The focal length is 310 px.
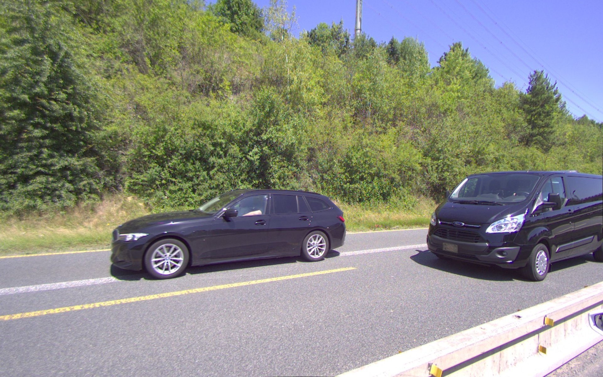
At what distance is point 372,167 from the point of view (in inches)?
642

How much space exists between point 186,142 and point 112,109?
3054 mm

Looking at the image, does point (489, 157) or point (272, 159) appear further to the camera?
point (489, 157)

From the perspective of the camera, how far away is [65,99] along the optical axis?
9240mm

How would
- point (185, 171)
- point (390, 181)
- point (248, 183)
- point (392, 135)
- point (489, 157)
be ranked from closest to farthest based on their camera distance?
point (185, 171) < point (248, 183) < point (390, 181) < point (392, 135) < point (489, 157)

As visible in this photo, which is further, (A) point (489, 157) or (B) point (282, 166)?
(A) point (489, 157)

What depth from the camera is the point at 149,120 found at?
11.6 metres

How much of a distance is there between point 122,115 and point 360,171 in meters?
10.6

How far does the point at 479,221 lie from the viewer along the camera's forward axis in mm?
6426

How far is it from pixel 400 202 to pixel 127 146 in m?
13.1

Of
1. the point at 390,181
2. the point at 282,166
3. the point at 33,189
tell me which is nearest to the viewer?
the point at 33,189

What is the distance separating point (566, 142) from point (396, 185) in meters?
34.2

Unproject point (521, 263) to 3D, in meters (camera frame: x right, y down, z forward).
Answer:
(4.58, 1.46, 6.50)

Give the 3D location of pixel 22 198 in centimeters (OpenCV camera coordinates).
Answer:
(-830, 23, 912)

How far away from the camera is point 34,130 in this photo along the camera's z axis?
29.6ft

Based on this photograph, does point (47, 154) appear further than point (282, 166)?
No

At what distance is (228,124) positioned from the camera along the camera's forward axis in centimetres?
1421

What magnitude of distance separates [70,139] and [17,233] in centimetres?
340

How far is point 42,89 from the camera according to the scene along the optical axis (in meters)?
8.92

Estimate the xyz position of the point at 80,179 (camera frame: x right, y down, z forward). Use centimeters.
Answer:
(-718, -34, 996)

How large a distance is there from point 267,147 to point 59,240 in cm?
817

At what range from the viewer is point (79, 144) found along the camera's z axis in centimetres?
1005

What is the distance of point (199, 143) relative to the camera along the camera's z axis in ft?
39.3
